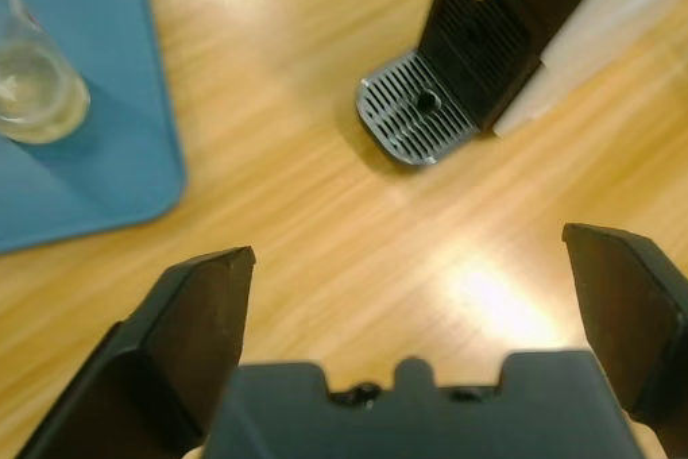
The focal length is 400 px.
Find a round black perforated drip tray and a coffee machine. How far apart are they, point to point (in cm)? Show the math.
Round black perforated drip tray: at (405, 108), depth ~ 30.9 cm
Coffee machine: at (537, 7), depth ~ 21.4 cm
Offset in the image plane ~ 7.2 cm
Depth offset = 30.9 - 21.4 = 9.5 cm
Distance = sqrt(offset in the image plane**2 + depth offset**2) = sqrt(7.2**2 + 9.5**2) = 11.9 cm
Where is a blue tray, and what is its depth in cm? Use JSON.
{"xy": [112, 176], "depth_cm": 28.1}
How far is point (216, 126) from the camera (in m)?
0.302
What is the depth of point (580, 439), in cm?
4.8
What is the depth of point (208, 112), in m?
0.303
